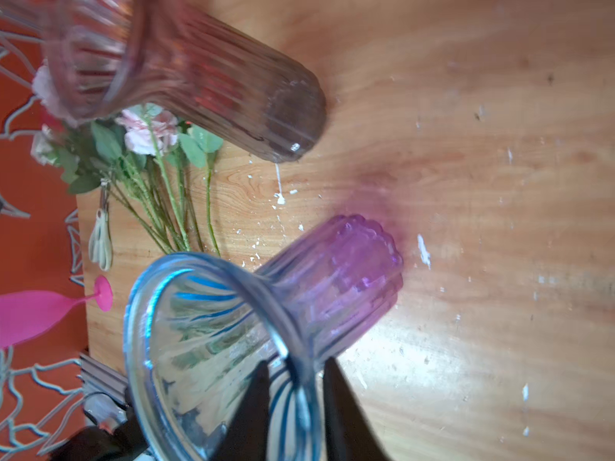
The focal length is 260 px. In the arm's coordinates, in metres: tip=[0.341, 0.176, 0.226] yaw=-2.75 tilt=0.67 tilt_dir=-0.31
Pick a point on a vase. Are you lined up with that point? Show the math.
Vase: at (130, 52)
Where the gripper would land if it went straight down: (394, 266)
Error right in the image ≈ -0.082 m
Error up in the image ≈ 0.124 m
Image right, in the arm's axes = (cos(yaw), sin(yaw)) = (cos(-2.75), sin(-2.75)) = (-0.924, -0.382)
Image up, in the arm's axes = (-sin(yaw), cos(yaw)) = (0.382, -0.924)
Move = error right * image right + error up * image up = -0.082 * (-0.924, -0.382) + 0.124 * (0.382, -0.924) = (0.123, -0.083) m
Target = tip + move = (0.341, 0.176) + (0.123, -0.083) = (0.464, 0.093) m
Distance to move = sqrt(0.123^2 + (-0.083)^2) = 0.148 m
Lined up (within 0.02 m)? 0.148 >= 0.02, so no
